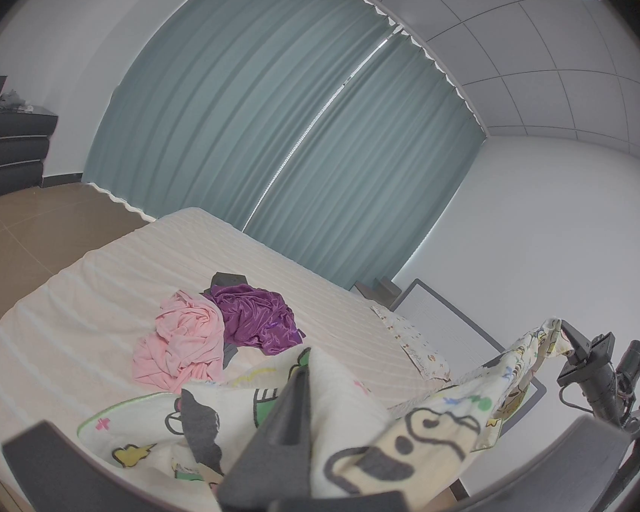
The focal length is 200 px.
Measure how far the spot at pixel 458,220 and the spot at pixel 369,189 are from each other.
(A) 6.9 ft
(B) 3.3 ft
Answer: B
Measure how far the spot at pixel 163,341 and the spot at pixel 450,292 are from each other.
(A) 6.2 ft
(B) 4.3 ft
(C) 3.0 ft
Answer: A
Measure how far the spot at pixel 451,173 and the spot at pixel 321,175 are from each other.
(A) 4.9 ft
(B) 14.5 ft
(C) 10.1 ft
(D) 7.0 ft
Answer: A
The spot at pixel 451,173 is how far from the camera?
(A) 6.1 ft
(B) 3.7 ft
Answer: A
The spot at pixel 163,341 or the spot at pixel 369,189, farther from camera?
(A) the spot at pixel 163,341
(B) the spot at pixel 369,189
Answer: B
